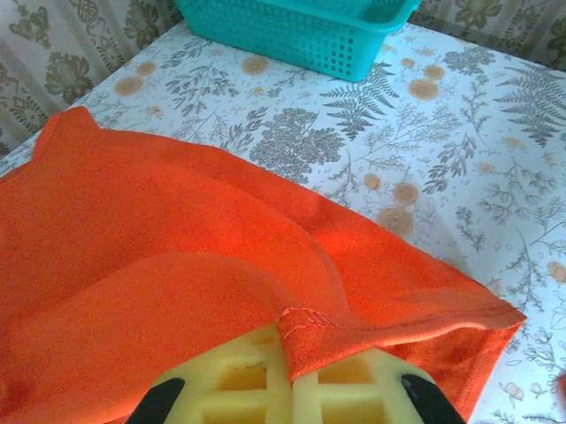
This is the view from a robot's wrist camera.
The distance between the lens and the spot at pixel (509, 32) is 52.6 centimeters.
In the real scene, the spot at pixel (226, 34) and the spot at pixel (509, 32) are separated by 43.3 centimeters, point to point.
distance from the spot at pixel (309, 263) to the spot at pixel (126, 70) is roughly 41.1 centimeters
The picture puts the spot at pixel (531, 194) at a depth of 37.9 centimeters.
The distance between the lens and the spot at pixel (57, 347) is 27.4 centimeters.
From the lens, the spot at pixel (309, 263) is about 29.8 centimeters away.
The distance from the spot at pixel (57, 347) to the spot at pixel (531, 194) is 48.6 centimeters.
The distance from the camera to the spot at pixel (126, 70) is 50.0 centimeters.
